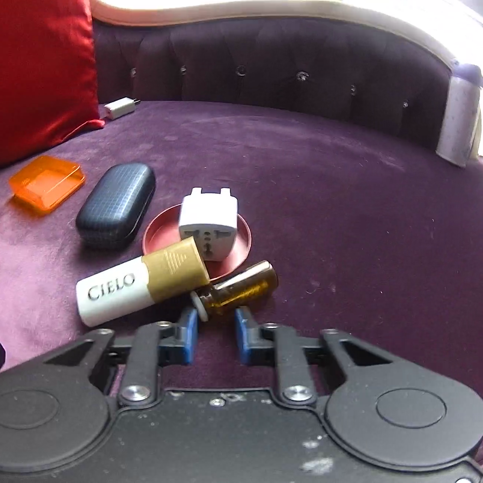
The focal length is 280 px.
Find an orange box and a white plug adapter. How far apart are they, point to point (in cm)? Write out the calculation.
Orange box: at (46, 188), depth ~ 24.1 cm
White plug adapter: at (208, 223), depth ~ 16.5 cm
Difference across the image ~ 17.8 cm
Depth difference = 24.1 - 16.5 = 7.6 cm
Total distance = sqrt(difference across the image**2 + depth difference**2) = sqrt(17.8**2 + 7.6**2) = 19.4 cm
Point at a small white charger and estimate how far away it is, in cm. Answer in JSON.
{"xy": [120, 107], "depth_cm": 36.2}
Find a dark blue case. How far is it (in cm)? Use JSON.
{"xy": [116, 205], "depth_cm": 19.3}
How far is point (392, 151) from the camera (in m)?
0.320
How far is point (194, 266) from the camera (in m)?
0.151
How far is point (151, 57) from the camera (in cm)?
39.1
